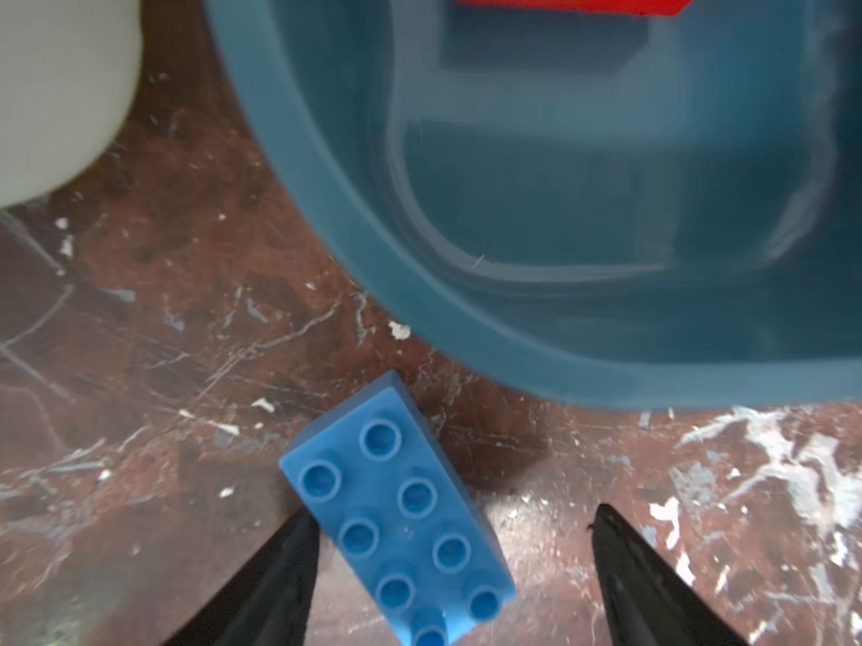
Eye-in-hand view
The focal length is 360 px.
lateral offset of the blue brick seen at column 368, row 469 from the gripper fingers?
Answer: 2.0 cm to the left
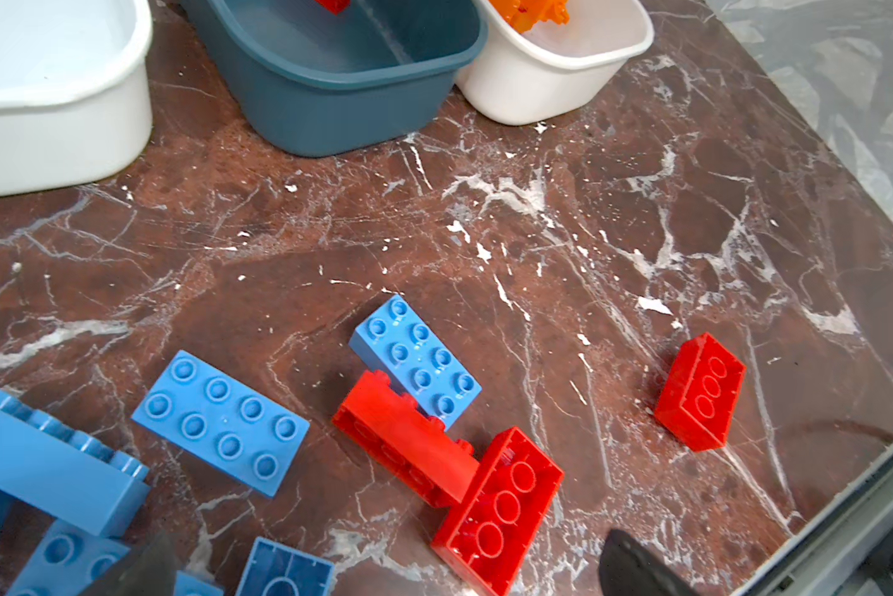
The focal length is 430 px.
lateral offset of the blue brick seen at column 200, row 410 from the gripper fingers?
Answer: 7.5 cm to the left
